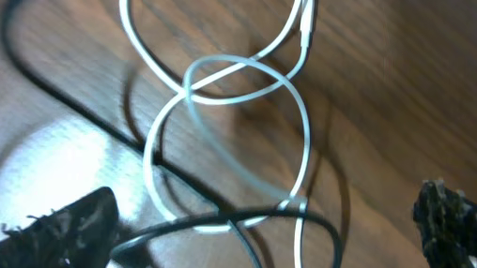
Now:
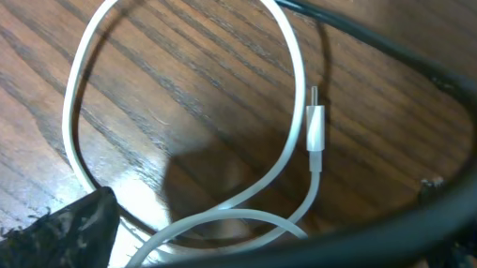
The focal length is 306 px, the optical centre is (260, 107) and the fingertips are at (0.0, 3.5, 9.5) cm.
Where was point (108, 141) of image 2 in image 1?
[156, 17]
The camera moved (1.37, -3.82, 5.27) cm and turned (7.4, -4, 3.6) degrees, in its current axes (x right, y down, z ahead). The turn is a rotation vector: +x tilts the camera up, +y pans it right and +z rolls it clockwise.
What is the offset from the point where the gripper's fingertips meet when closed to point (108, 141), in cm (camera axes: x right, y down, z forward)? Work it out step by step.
Same point in image 1: (156, 17)
Lens distortion: small
Without the rotation = (156, 17) rotated by (-7.4, 4, -3.6) degrees = (178, 66)
Shift in y = 66 - 141 = -75 px
Pixels from centre = 66 - 107 = -41 px
Depth = (focal length * move down - pixels from centre * move ahead) / shift = (306 * (-3.82) - (-41) * 5.27) / (-75) = (-1168.92 - (-216.07)) / (-75) = -952.85 / (-75) = 12.7 cm
Right of the camera = (x - centre x) * depth / focal length = (108 - 260) * 12.7 / 306 = -6.3 cm
Down from the camera = (y - centre y) * depth / focal length = (141 - 107) * 12.7 / 306 = 1.4 cm
Offset = (right, down, depth) - fingertips = (-6.3, 1.4, 12.7) - (0.0, 3.5, 9.5) = (-6.3, -2.1, 3.2) cm
If I closed now, would that point be between the fingertips? no
